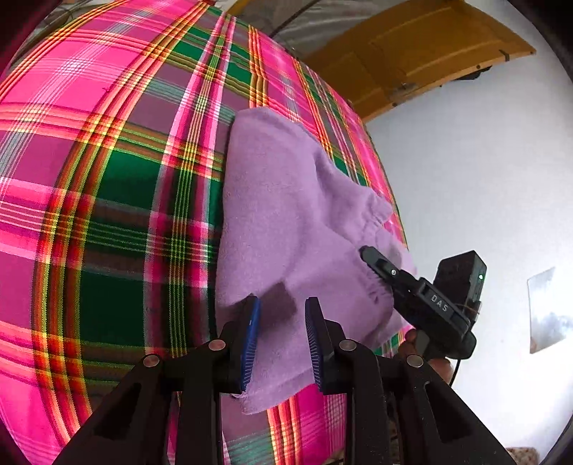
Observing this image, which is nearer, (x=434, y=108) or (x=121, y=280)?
(x=121, y=280)

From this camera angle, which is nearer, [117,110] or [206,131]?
[117,110]

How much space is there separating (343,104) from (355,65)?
920 millimetres

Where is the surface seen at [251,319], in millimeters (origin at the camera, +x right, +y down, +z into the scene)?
(-16, 35, 98)

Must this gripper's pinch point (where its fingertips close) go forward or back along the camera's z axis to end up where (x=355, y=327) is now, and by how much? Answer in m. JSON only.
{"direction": "forward", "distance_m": 0.072}

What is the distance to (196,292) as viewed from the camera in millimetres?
119

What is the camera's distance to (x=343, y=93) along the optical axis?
105.7 cm

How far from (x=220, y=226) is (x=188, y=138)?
7.5cm

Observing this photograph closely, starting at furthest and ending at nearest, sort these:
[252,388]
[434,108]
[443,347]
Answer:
[434,108] > [443,347] > [252,388]

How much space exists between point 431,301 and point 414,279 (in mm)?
28

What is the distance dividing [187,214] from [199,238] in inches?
0.69

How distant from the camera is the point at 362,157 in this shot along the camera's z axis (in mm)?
442

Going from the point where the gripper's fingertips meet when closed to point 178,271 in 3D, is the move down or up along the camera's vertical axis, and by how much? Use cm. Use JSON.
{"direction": "up", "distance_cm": 2.0}

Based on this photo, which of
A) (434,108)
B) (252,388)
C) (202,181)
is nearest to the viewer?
(252,388)

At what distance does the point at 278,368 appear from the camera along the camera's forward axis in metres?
0.129

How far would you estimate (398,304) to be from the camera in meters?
0.255

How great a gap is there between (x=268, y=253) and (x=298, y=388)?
103 mm

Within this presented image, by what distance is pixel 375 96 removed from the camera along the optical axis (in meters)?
0.892

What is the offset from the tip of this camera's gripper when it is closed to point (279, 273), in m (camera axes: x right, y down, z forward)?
(-0.003, -0.016, 0.015)

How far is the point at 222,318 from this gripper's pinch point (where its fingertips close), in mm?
38

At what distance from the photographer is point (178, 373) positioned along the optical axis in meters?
0.064

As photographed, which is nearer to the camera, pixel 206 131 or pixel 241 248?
pixel 241 248

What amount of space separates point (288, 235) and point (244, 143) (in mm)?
85

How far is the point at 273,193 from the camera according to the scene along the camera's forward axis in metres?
0.158

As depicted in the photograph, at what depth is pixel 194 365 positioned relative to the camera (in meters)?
0.065

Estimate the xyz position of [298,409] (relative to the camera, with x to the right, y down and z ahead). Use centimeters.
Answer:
(1.0, 12.7, 13.7)

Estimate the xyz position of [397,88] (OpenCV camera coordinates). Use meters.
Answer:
(0.565, -0.791, 0.793)
